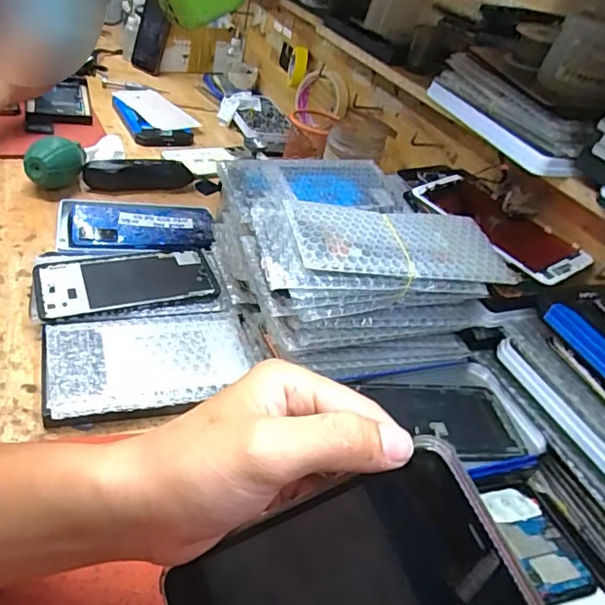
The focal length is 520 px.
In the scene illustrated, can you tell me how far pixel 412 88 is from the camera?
557mm

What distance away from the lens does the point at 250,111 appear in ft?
2.755

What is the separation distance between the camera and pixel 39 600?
0.281 m

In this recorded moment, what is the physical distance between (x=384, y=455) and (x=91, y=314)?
29.7cm

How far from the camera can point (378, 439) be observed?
0.210 meters

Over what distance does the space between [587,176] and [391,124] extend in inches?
12.56

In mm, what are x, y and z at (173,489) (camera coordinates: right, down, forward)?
(-51, 72, 201)

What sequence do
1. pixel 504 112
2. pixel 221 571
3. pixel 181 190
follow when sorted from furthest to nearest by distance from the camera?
pixel 181 190, pixel 504 112, pixel 221 571

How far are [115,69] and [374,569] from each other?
0.987 m

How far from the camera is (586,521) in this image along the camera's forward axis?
0.427 meters

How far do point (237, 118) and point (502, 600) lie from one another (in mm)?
777

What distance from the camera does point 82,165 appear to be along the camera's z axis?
1.924 feet

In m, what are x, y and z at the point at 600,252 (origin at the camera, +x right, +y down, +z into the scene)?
(0.247, -0.045, 0.479)

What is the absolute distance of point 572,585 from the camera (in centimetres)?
35.1

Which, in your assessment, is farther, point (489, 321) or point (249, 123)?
point (249, 123)

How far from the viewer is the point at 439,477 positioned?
0.215m

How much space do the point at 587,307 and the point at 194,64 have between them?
88.7cm

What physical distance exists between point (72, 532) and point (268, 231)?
0.793ft

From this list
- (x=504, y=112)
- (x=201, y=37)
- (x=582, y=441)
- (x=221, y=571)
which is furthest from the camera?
(x=201, y=37)

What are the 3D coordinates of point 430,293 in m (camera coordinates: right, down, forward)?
(0.093, -0.008, 0.407)

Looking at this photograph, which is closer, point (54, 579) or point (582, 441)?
point (54, 579)

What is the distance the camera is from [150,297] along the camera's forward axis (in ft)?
1.462
